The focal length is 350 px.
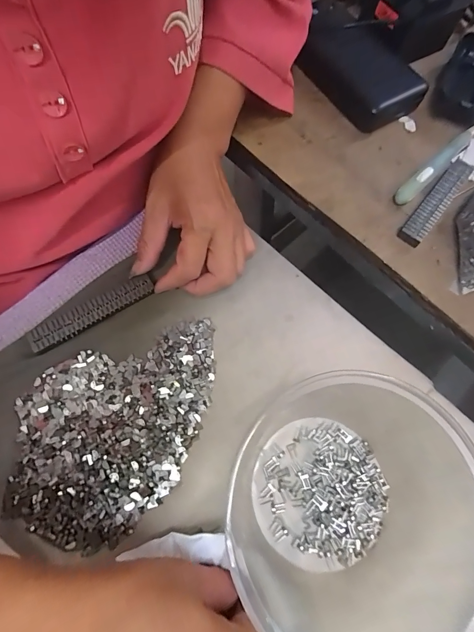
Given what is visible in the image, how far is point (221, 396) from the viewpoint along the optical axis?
0.263 meters

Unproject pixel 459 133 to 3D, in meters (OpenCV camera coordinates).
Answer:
(0.209, -0.172, 0.317)

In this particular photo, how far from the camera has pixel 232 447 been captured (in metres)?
0.251

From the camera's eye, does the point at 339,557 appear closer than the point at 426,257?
Yes

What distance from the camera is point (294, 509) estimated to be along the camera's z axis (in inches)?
9.72

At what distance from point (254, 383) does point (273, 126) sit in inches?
9.25

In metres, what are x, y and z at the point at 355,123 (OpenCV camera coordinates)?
(0.112, -0.182, 0.321)

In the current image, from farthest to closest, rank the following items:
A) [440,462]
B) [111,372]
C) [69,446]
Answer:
[111,372] > [69,446] > [440,462]

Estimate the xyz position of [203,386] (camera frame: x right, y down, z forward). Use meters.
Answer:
(-0.025, 0.052, 0.261)

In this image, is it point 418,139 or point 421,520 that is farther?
point 418,139

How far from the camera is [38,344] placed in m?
0.259

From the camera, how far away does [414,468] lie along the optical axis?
9.11 inches

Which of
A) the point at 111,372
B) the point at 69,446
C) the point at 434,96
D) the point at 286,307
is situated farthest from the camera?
the point at 434,96

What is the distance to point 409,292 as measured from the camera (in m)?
0.278

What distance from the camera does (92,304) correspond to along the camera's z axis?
0.891ft

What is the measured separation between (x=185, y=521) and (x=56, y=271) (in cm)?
21.5

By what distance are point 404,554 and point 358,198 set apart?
10.43 inches

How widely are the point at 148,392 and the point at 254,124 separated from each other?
255mm

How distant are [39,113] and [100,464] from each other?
0.686 feet

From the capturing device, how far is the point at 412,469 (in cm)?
23.3

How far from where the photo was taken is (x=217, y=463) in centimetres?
24.7

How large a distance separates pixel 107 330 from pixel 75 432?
0.249ft
